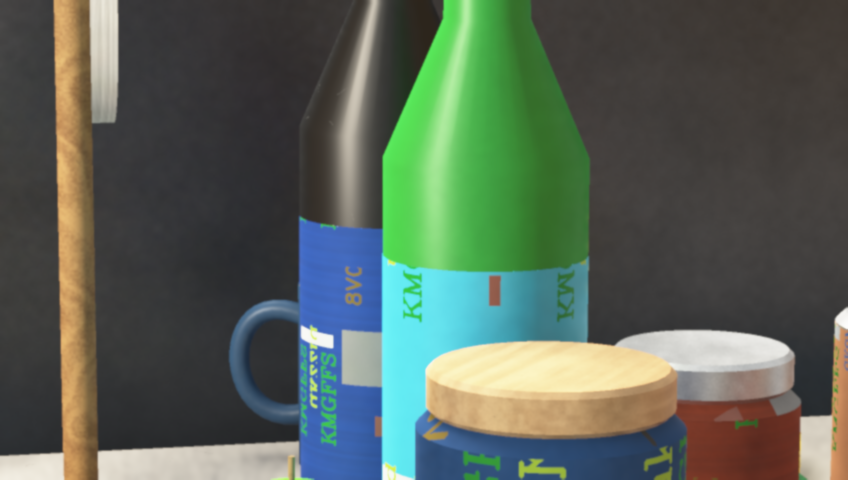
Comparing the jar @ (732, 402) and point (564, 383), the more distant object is the jar @ (732, 402).
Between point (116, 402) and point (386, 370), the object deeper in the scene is point (116, 402).
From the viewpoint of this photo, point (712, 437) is 907 mm away.
